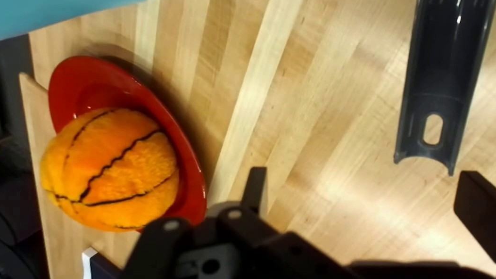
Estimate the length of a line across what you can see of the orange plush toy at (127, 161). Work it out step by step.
Actual span ≈ 13.1 cm
Opposite edges: (57, 205), (166, 137)
Span in the image = √((166 - 57)² + (205 - 137)²) = 128 px
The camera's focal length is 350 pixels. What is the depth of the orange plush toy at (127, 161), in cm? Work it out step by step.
Distance = focal length × actual span / span in the image = 350 × 13.1 / 128 = 35.8 cm
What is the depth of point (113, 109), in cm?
36.8
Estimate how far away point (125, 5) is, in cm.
31.6
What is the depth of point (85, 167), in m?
0.329
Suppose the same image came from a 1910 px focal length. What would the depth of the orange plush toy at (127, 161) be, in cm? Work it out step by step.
Distance = focal length × actual span / span in the image = 1910 × 13.1 / 128 = 195.5 cm
